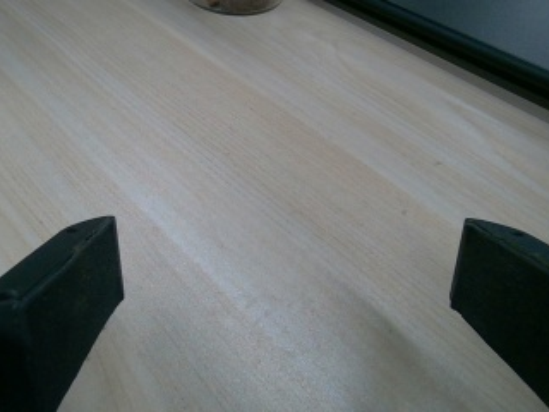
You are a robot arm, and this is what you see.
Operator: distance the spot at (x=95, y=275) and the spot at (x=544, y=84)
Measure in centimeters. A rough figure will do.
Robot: Approx. 22 centimeters
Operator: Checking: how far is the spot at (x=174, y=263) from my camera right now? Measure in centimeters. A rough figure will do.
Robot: Approx. 12 centimeters
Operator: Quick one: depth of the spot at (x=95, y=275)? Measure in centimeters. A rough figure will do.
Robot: Approx. 7 centimeters
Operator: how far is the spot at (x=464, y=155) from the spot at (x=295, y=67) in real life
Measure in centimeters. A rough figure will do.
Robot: Approx. 9 centimeters
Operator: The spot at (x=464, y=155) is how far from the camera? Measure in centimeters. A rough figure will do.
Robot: Approx. 17 centimeters
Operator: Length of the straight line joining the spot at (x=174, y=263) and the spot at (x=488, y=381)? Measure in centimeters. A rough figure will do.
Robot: Approx. 10 centimeters
